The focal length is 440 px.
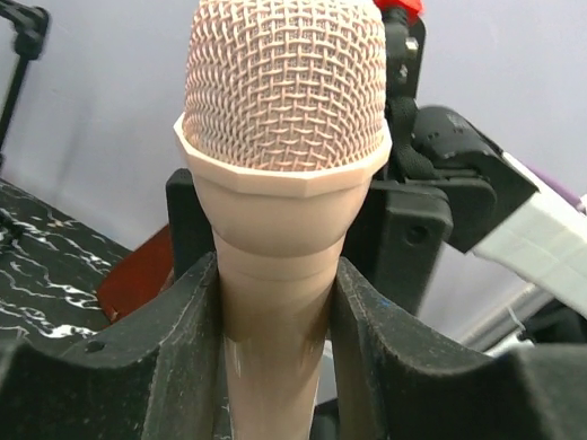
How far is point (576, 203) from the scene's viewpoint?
0.297 m

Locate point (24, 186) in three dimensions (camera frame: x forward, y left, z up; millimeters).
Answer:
(624, 389, 48)

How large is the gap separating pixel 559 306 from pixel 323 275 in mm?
379

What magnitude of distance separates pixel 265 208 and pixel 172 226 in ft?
0.265

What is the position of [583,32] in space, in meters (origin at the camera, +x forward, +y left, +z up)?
(0.490, -0.322, 0.209)

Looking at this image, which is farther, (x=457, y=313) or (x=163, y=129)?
(x=457, y=313)

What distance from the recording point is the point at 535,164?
0.573 meters

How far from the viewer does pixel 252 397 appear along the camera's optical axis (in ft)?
0.454

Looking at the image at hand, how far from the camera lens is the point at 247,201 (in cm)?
9.2

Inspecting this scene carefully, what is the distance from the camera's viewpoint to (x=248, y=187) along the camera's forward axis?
0.089 m

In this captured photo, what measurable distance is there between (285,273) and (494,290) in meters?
0.692

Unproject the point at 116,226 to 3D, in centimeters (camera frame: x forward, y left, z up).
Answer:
(66.3, 26.8, -0.9)

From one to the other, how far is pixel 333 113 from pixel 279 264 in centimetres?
3.8

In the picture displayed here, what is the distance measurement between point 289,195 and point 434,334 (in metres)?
0.038

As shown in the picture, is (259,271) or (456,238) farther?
(456,238)

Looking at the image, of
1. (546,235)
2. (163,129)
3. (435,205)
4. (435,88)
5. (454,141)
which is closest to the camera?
(435,205)

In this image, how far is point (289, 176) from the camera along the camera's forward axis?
0.088m

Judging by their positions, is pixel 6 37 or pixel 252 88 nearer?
pixel 252 88

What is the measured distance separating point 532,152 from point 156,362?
1.992ft

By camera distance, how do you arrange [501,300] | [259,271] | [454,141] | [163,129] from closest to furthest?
[259,271] → [454,141] → [163,129] → [501,300]

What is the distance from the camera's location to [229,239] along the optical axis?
104 mm

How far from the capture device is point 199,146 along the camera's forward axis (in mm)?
93

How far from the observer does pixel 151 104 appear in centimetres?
57.9
